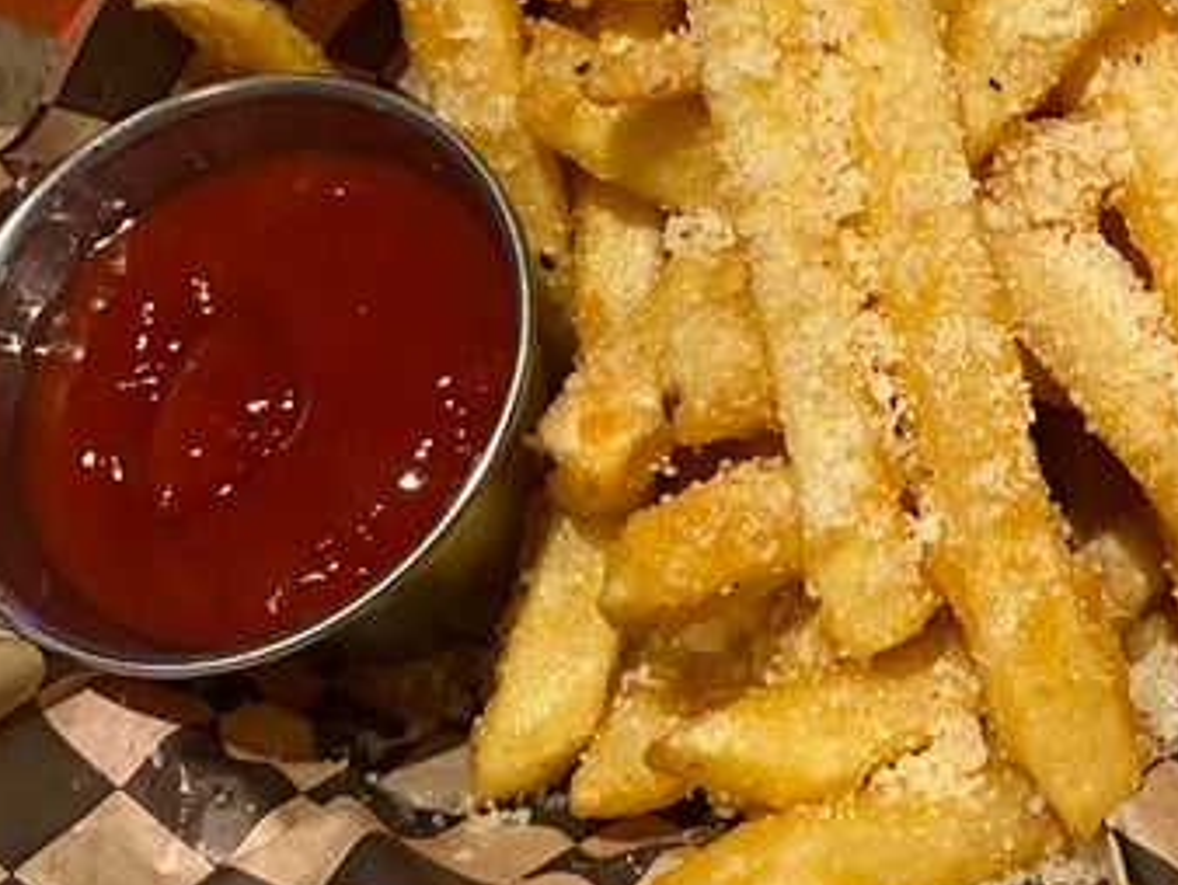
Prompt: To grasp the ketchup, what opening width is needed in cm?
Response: approx. 5.5 cm

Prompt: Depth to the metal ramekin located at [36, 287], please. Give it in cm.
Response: approx. 33.8 cm

